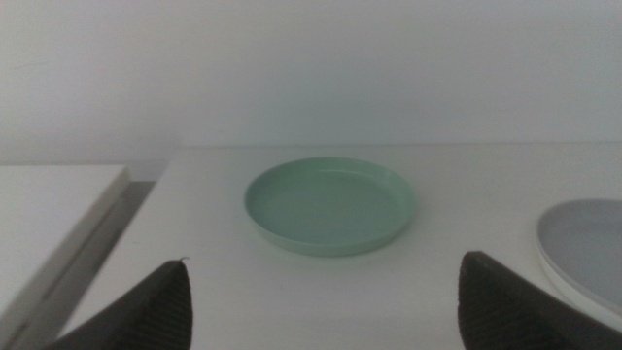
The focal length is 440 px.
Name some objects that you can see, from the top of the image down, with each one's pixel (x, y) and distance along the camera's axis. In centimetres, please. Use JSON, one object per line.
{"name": "green round tray", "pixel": [328, 206], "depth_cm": 48.4}
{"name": "gray round plate", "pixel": [580, 241], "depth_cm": 42.4}

